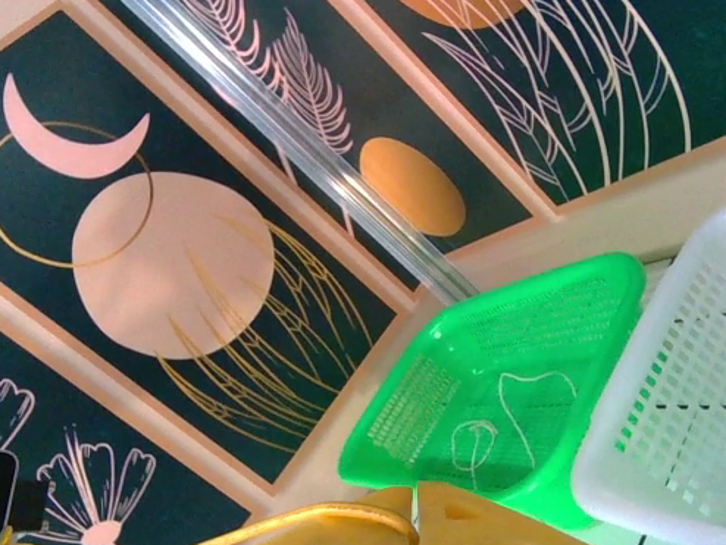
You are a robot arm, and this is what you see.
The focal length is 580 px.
Query: The surface at column 667, row 475 vs the surface at column 494, row 5, which is nearer the lens?
Result: The surface at column 667, row 475.
Query: Please report the distance between the lens and the surface at column 351, row 144.
Result: About 826 mm.
Query: Range to the surface at column 591, row 177?
Result: About 604 mm.
Query: How far do you reckon the surface at column 591, row 177 is from the surface at column 351, row 144?
Result: About 347 mm.
Query: Is the surface at column 660, row 253 or the surface at column 601, row 275 the nearer one?
Result: The surface at column 601, row 275.
Query: Give the 3D distance separating the surface at column 438, row 450 and the surface at column 660, row 253.
Result: About 348 mm.
Query: what is distance of the surface at column 438, row 450 to the camera
Result: About 706 mm.
Query: How far would I have to move to get from the surface at column 494, row 5 to the surface at column 601, row 275 in a straight line?
Result: About 265 mm.
